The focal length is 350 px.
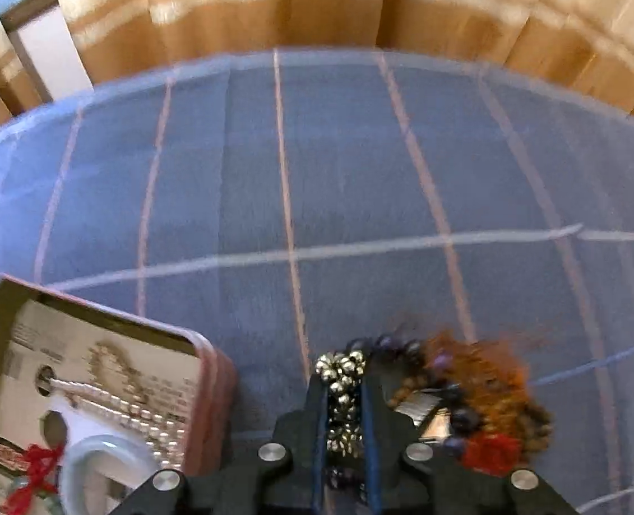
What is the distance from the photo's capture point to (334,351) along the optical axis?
0.17m

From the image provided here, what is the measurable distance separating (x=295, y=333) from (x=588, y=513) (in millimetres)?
217

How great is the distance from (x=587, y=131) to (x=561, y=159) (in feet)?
0.29

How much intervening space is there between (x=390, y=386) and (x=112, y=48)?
0.69 metres

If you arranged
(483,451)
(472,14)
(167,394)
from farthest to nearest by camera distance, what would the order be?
(472,14), (167,394), (483,451)

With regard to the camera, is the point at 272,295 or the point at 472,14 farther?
the point at 472,14

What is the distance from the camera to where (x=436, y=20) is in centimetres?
50.1

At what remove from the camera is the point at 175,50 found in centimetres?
47.0

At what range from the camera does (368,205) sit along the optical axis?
20.3 cm

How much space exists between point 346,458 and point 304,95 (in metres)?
0.24

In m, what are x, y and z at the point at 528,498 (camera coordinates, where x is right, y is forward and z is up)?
(0.044, 0.049, -0.050)

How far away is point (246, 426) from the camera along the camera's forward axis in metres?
0.15

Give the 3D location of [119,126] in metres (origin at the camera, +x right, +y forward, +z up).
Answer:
(-0.158, 0.229, 0.108)

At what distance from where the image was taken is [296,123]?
0.755 feet

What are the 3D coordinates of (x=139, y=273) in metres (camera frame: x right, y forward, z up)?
(-0.103, 0.182, -0.007)

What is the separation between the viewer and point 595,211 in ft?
0.70

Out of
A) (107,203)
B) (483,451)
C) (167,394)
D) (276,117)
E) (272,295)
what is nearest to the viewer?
(483,451)

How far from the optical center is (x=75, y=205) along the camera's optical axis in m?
0.20

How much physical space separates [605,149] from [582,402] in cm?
26.6

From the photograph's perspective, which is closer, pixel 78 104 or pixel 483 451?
pixel 483 451

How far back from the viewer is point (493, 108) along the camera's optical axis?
0.25 metres

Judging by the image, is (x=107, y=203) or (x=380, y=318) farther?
(x=107, y=203)
